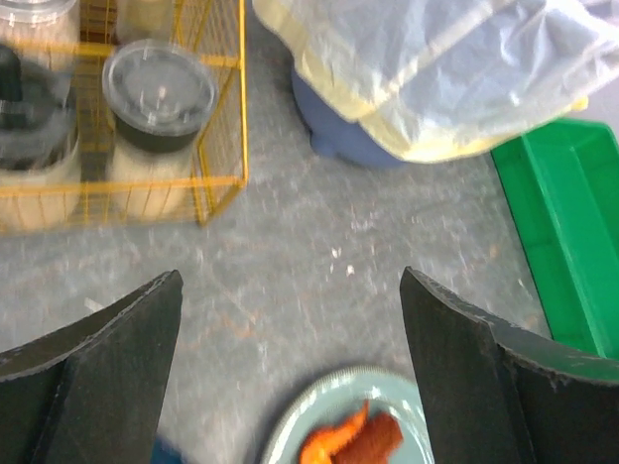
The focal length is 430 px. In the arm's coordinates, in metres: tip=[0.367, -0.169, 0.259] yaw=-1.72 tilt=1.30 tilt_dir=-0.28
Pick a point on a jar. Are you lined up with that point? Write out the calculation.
Jar: at (160, 86)
Where the gripper would land if it went straight down: (169, 354)
Error right in the picture ≈ -0.049 m
Error up in the picture ≈ 0.128 m
Picture right, in the arm's axes = (cos(yaw), sin(yaw)) = (cos(-1.72), sin(-1.72)) = (-0.149, -0.989)
Picture up, in the arm's axes = (-sin(yaw), cos(yaw)) = (0.989, -0.149)
Move = error right · picture right + error up · picture up = -0.049 · (-0.149, -0.989) + 0.128 · (0.989, -0.149) = (0.134, 0.029) m
Target = tip + move = (0.367, -0.169) + (0.134, 0.029) = (0.501, -0.140) m
Length of the move = √(0.134² + 0.029²) = 0.137 m
Lined up (within 0.02 m)? 0.137 ≥ 0.02, so no
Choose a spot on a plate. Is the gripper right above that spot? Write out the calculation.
Plate: at (335, 395)
Where the gripper would land if it went straight down: (169, 354)
Error right in the picture ≈ 0.149 m
Error up in the picture ≈ -0.030 m
Picture right, in the arm's axes = (cos(yaw), sin(yaw)) = (cos(-1.72), sin(-1.72)) = (-0.149, -0.989)
Picture up, in the arm's axes = (-sin(yaw), cos(yaw)) = (0.989, -0.149)
Move = error right · picture right + error up · picture up = 0.149 · (-0.149, -0.989) + (-0.030) · (0.989, -0.149) = (-0.052, -0.143) m
Target = tip + move = (0.367, -0.169) + (-0.052, -0.143) = (0.315, -0.312) m
Length of the move = √((-0.052)² + (-0.143)²) = 0.152 m
Lined up (within 0.02 m)? 0.152 ≥ 0.02, so no
